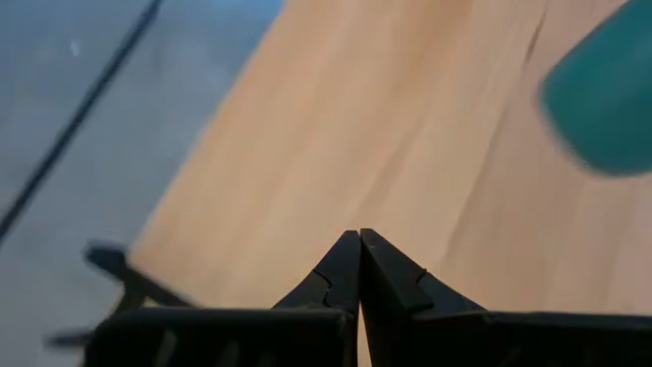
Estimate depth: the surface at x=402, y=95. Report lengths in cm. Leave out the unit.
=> 23.9
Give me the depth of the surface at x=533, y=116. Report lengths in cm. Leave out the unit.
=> 37.6
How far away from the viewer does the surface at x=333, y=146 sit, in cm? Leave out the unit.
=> 23.5
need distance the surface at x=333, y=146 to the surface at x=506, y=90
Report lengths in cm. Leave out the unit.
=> 12.9
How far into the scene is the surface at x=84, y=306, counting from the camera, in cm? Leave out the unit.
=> 121.7
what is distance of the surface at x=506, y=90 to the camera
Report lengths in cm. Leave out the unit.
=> 23.2
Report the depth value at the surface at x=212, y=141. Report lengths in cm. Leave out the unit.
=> 24.6
